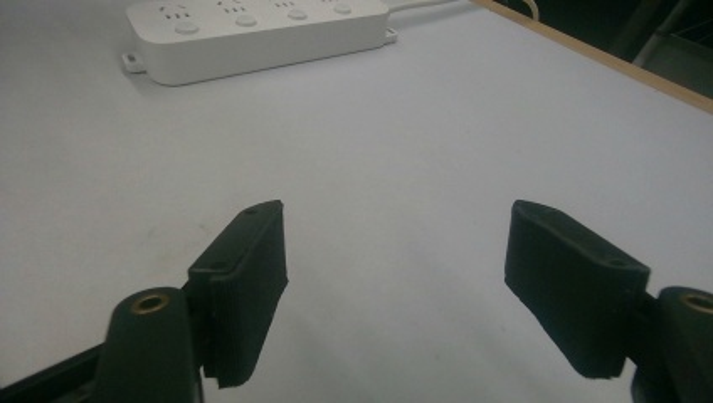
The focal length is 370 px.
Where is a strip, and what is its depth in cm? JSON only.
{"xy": [253, 29], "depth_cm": 25.8}
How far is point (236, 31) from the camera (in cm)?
25.3
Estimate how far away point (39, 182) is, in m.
0.184
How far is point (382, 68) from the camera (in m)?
0.305
